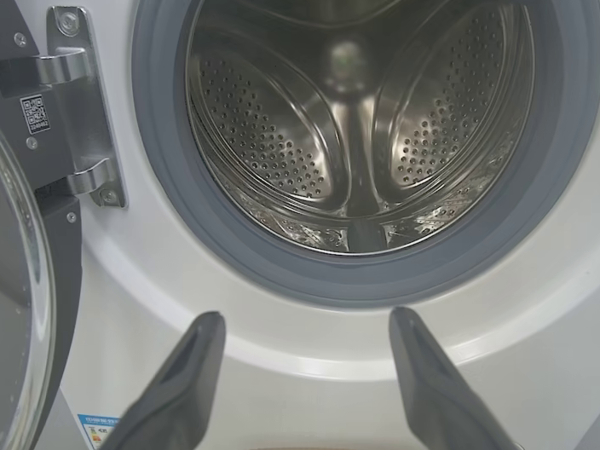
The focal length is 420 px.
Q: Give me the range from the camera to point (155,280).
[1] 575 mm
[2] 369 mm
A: 2
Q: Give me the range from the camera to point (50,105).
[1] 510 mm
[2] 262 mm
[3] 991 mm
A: 2
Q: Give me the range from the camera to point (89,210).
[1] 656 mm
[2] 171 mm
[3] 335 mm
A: 3
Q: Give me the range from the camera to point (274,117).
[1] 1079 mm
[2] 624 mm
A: 2
